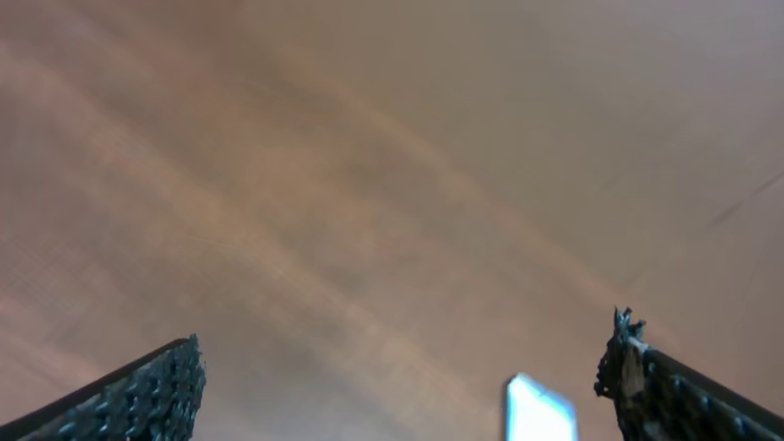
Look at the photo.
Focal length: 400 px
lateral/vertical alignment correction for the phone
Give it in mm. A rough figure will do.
142 right, then 261 down
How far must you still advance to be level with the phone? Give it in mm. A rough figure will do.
191
